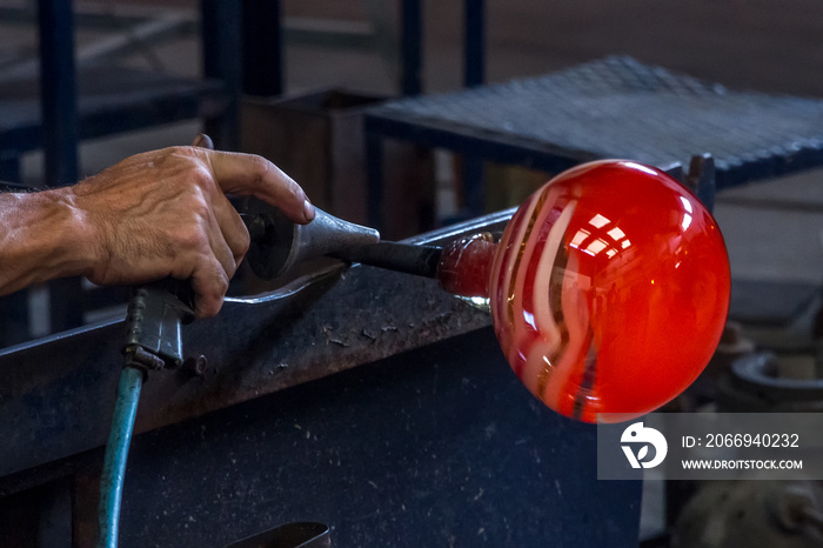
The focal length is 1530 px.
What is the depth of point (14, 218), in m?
1.181
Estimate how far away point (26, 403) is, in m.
1.128
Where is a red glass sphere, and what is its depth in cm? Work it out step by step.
Position in the image: (609, 289)
Endpoints: (583, 419), (635, 165)
Size in the image = sqrt((635 - 583)^2 + (419 - 165)^2) = 259 px
True size: about 18.5 cm
Distance = focal length * true size / size in the image = 1530 * 18.5 / 259 = 109.3 cm
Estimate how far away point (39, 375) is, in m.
1.132
